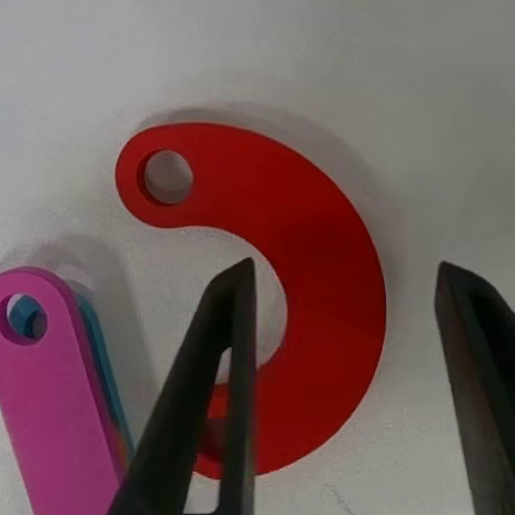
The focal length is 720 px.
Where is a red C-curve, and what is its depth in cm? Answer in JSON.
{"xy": [305, 298], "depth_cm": 13.1}
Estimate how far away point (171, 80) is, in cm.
13.0
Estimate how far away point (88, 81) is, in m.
0.131
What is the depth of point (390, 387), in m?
0.140
